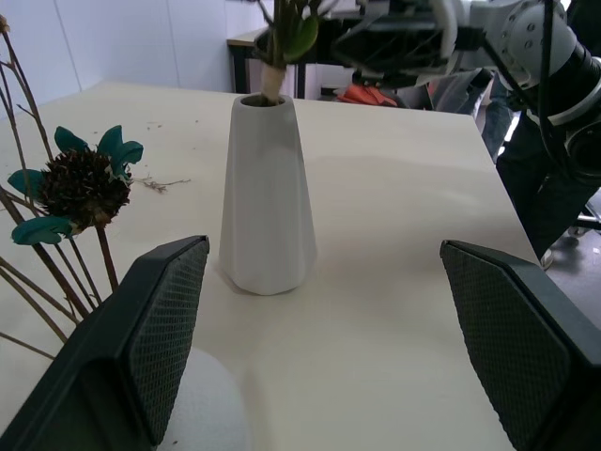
By my estimate, pixel (585, 84) is 0.294 m from the camera.
From the lens, pixel (276, 110) is about 0.233 m away.
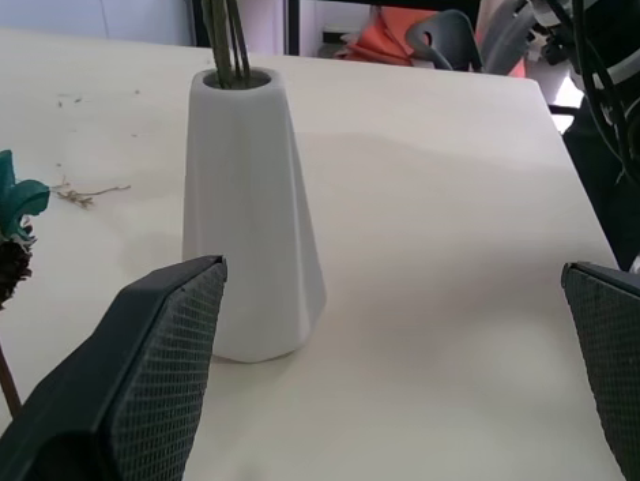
By my estimate, pixel (605, 356) is 0.085 m from the camera.
From the lens, pixel (195, 154) is about 0.244 m away.
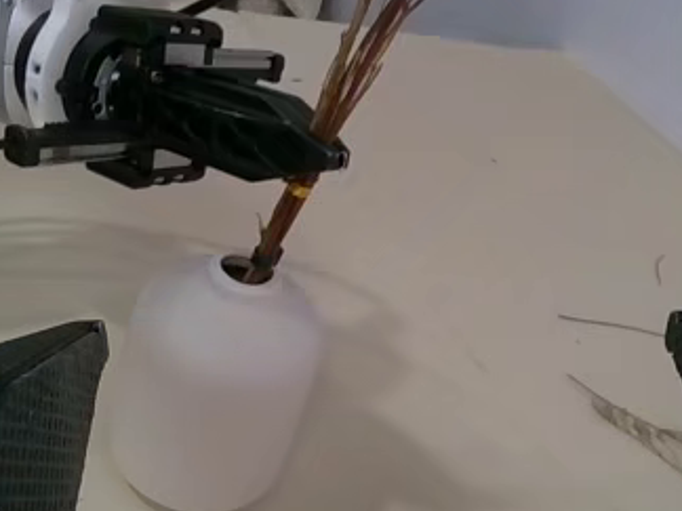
By my estimate, pixel (161, 91) is 0.301 m from the camera.
From the lens, pixel (131, 106) is about 0.308 m away.
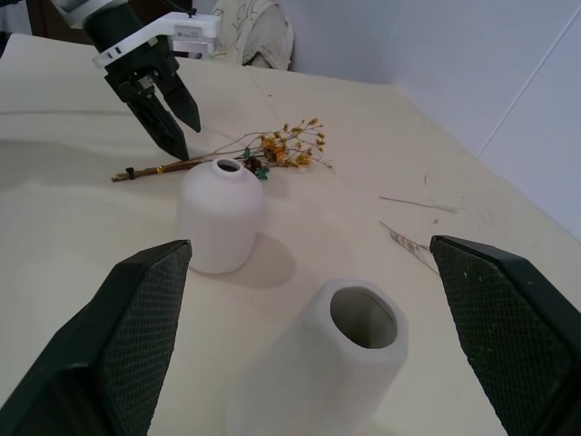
By my estimate, pixel (138, 351) is 0.067 m from the camera.
From the lens, pixel (330, 366) is about 0.157 m away.
